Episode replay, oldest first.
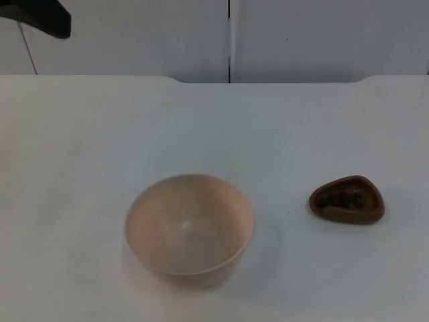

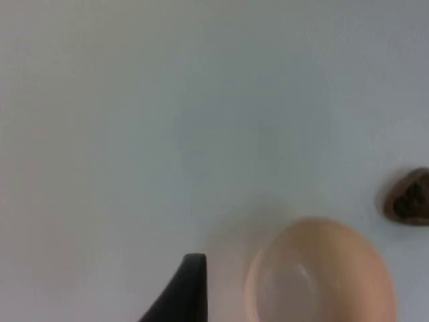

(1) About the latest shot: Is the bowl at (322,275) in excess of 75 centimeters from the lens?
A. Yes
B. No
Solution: B
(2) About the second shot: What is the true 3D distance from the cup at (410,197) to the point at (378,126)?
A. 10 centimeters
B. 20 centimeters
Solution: A
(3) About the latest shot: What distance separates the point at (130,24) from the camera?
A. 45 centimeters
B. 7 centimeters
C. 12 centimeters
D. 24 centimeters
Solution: A
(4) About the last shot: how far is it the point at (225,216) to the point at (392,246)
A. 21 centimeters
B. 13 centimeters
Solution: A
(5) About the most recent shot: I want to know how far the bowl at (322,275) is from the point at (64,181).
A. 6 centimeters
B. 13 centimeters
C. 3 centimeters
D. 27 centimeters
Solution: D
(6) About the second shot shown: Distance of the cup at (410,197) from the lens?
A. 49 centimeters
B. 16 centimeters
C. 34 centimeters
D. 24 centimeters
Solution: A
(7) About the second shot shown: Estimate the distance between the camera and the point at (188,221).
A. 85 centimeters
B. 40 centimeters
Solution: B
